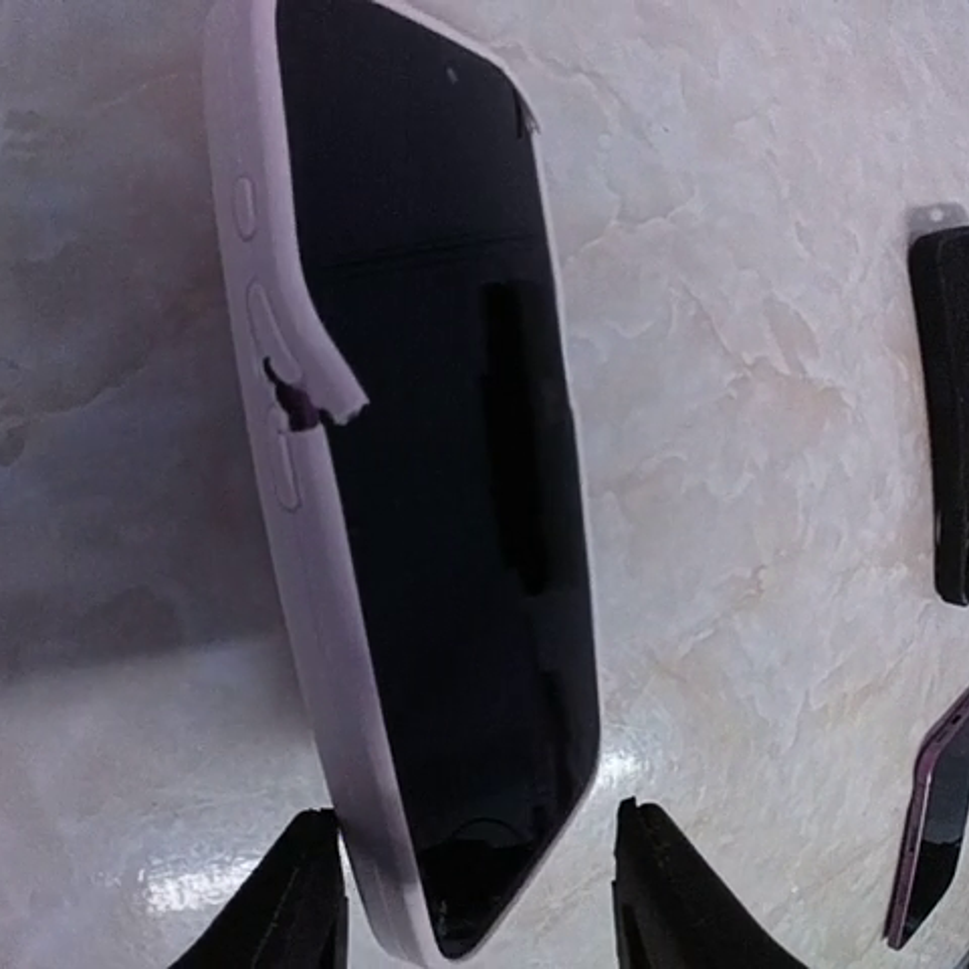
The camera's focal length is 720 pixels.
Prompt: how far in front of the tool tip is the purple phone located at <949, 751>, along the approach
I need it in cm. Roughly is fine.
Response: Something like 12 cm.

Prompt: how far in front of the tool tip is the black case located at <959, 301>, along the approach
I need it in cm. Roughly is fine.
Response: Something like 17 cm.

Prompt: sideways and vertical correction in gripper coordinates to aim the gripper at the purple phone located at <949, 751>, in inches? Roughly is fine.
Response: Move the gripper 9 in right and 6 in down.

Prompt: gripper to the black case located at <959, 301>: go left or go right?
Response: I'm going with right.

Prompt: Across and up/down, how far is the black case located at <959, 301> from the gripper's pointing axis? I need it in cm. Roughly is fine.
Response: To line the gripper up with the black case located at <959, 301> in its own frame, it should move 19 cm right and 5 cm up.

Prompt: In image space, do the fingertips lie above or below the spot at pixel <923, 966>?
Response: The fingertips appear above the spot at pixel <923, 966> in the camera image.

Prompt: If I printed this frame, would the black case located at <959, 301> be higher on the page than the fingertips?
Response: Yes.

